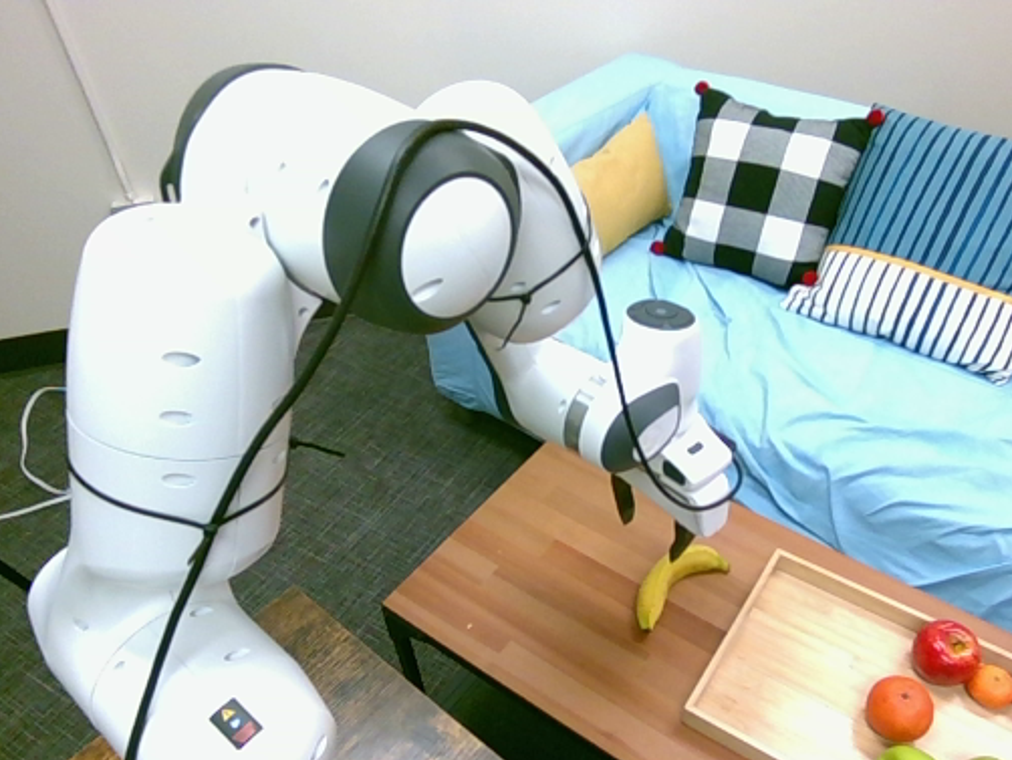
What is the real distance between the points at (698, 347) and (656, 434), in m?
0.101
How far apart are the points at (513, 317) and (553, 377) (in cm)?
21.5
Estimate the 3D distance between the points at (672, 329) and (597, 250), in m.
0.209
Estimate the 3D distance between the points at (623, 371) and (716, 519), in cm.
22.7
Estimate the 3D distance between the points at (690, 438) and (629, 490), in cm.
16.8
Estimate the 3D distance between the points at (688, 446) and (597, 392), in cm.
15.3
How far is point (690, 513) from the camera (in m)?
0.914
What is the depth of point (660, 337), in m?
0.778
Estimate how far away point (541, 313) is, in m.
0.582
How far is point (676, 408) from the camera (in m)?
0.799
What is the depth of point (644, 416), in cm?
76.4
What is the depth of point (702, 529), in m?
0.907
